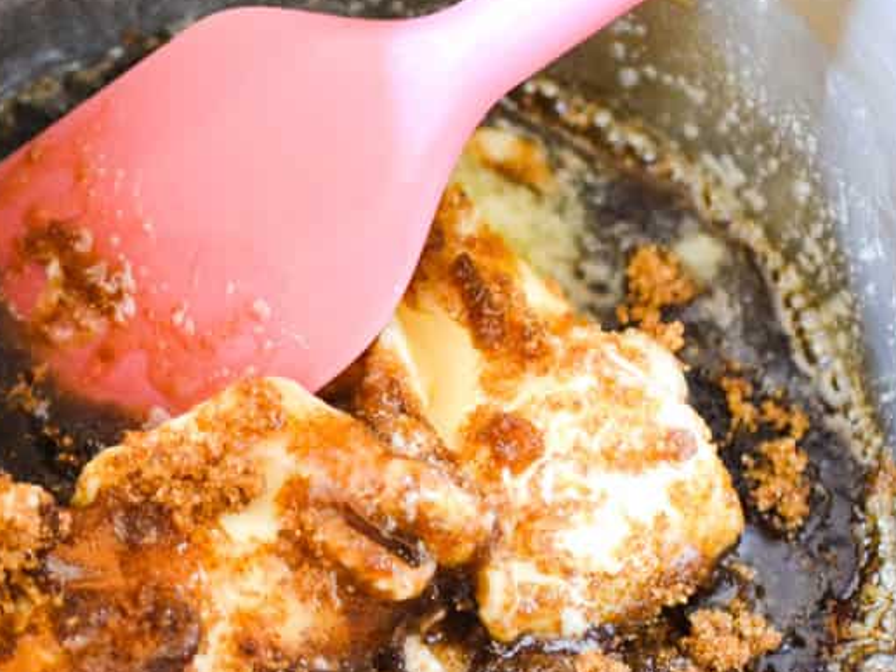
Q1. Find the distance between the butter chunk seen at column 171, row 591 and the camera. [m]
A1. 0.301

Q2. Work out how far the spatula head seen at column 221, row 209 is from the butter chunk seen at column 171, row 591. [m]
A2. 0.057

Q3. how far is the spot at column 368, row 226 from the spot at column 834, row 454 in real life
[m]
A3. 0.070

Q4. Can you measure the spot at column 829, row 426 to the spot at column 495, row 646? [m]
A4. 0.059

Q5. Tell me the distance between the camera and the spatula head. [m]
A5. 0.334

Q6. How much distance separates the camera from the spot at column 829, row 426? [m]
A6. 0.346

